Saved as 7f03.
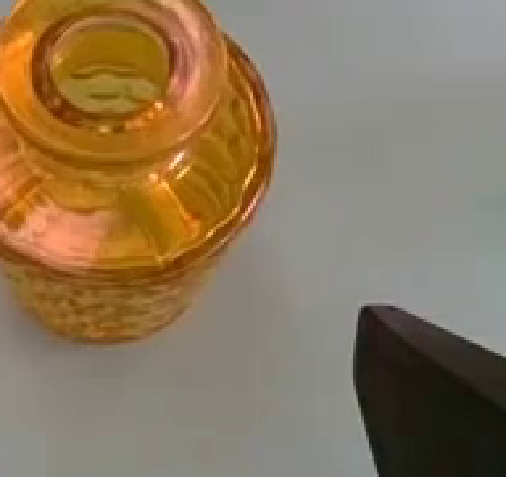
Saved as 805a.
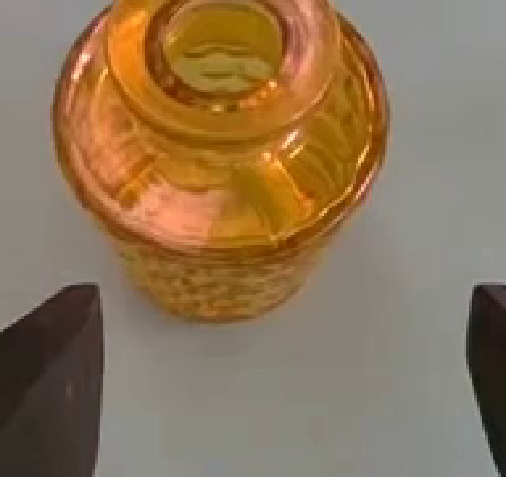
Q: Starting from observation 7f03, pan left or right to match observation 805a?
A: left
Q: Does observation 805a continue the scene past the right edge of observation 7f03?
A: no
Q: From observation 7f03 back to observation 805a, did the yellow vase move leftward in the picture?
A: no
